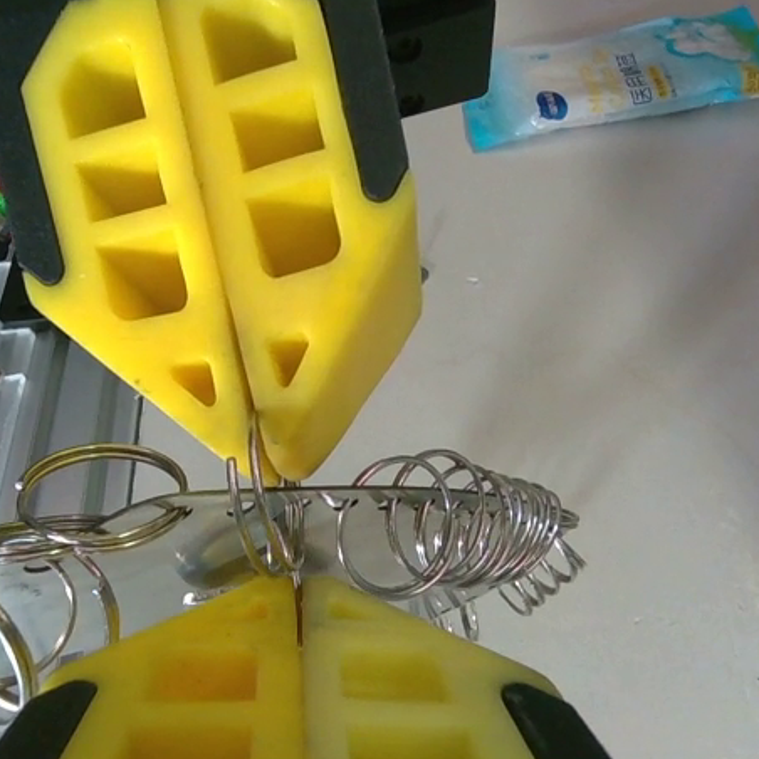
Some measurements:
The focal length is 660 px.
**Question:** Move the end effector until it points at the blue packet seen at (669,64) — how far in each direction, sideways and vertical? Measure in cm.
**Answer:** Right: 21 centimeters and up: 6 centimeters.

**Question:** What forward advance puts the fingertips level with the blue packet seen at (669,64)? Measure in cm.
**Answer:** 34 centimeters.

